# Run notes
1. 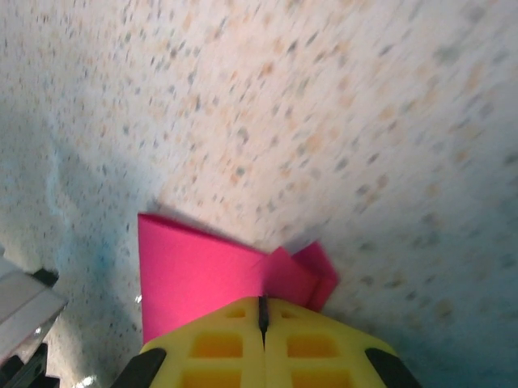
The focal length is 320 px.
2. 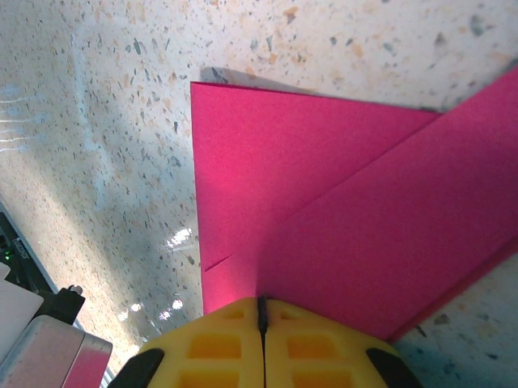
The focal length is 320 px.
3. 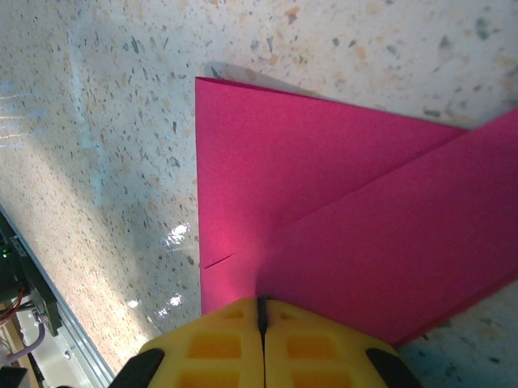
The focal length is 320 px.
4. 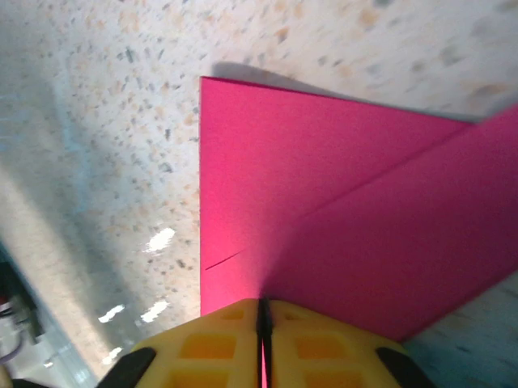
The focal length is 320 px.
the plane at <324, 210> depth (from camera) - 0.069 m
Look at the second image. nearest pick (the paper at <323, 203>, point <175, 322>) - The paper at <323, 203>
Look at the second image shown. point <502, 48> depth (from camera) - 0.042 m
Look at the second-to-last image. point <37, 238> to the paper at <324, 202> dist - 0.337 m
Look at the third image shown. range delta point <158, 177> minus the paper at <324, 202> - 0.047 m
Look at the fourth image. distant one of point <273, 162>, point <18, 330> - Point <18, 330>
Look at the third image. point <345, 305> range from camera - 0.070 m
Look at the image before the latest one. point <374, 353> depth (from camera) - 0.060 m
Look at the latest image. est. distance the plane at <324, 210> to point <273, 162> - 0.017 m
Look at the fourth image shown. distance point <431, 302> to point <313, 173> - 0.034 m
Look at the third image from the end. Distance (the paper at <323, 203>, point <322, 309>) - 0.027 m
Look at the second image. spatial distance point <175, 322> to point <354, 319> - 0.098 m
